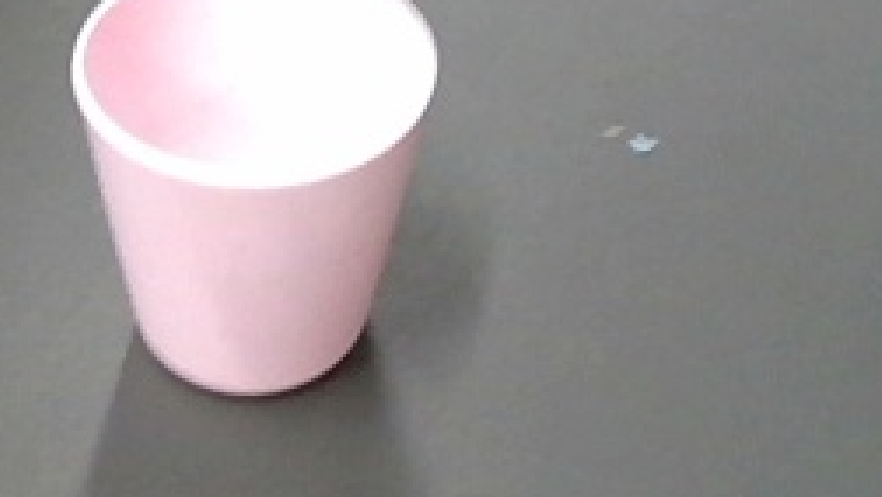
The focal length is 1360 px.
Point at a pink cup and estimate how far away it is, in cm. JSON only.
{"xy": [257, 82], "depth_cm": 32.2}
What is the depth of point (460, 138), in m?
0.40
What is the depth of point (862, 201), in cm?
39.2
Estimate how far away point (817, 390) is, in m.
0.34
